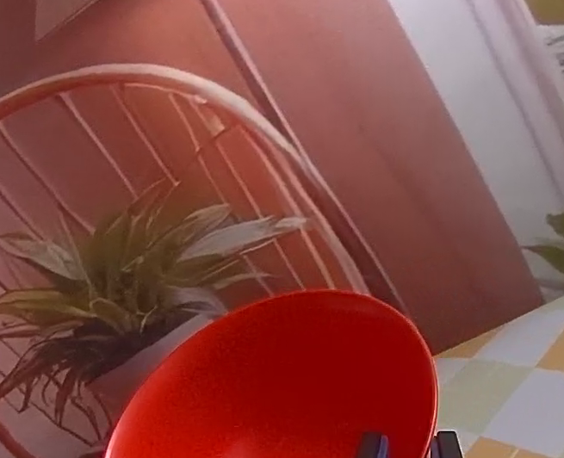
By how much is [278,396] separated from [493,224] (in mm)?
364

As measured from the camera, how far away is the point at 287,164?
0.496 meters

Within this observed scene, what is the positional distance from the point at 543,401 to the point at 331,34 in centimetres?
29.3

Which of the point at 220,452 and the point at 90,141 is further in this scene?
the point at 90,141

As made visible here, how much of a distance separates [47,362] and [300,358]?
17.38 inches

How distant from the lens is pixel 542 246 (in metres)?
0.517

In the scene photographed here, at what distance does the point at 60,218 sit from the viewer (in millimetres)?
507

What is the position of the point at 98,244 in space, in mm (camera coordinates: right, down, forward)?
(-153, 11, 522)

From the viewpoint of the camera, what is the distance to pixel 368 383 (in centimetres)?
18.2

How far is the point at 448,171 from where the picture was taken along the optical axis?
0.501 m

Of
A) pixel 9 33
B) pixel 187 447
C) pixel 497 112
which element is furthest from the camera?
pixel 497 112

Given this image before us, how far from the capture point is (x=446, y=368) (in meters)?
0.416

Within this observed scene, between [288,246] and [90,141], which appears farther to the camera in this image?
[288,246]

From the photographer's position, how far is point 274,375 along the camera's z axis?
0.665 feet

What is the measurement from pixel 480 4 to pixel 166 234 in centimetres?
30.2

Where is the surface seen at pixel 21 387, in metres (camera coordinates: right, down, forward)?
(-0.257, 0.144, 0.577)

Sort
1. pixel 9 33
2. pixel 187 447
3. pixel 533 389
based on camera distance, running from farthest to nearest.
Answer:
1. pixel 9 33
2. pixel 533 389
3. pixel 187 447

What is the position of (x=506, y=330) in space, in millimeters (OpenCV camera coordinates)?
(151, 68, 414)

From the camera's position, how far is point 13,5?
1.420ft

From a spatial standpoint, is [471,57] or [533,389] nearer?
[533,389]

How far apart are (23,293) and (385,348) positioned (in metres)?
0.440

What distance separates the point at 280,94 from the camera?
0.475m

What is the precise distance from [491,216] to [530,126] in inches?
3.28
